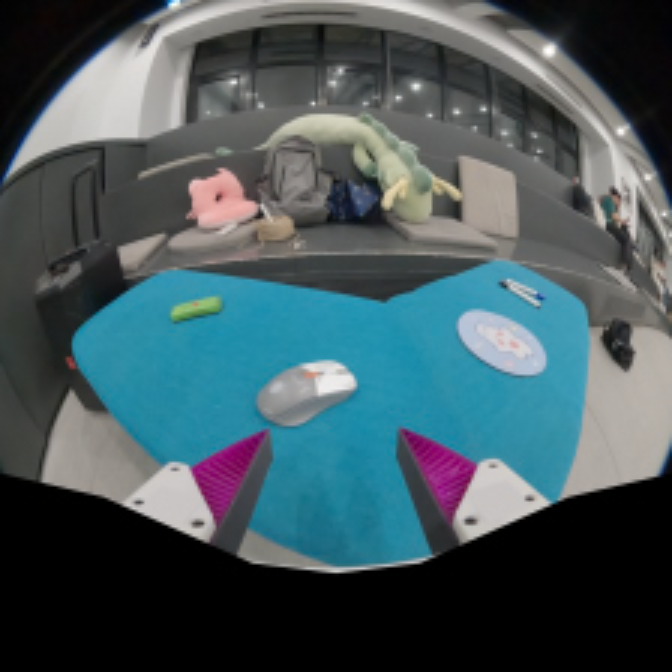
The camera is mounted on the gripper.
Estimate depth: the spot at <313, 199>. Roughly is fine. around 105 cm
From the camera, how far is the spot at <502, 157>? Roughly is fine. around 150 cm
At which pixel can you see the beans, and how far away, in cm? not found
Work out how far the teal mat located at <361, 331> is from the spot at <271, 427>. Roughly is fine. around 23 cm
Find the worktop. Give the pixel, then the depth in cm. <172, 421>, 28 cm
